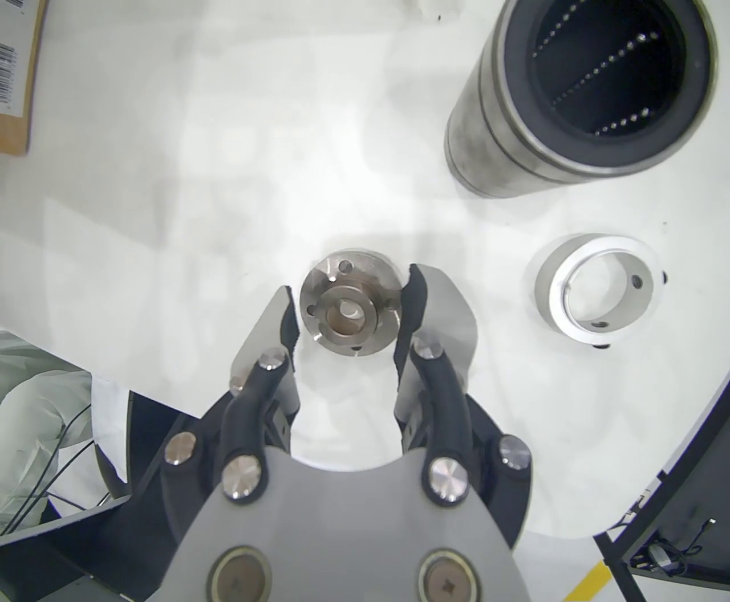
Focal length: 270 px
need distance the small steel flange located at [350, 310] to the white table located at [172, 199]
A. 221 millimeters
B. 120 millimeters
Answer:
B
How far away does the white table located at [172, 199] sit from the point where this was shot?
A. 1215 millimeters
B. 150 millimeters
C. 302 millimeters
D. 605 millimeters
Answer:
B
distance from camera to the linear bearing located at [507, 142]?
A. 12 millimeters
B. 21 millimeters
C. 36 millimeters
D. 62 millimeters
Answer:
D
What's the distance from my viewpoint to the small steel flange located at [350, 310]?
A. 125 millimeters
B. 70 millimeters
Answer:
A
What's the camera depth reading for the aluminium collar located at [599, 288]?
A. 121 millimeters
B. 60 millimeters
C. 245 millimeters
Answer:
A
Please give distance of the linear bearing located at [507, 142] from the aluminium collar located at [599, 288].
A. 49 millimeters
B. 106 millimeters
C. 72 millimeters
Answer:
B
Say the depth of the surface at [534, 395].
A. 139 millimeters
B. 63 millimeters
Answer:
A
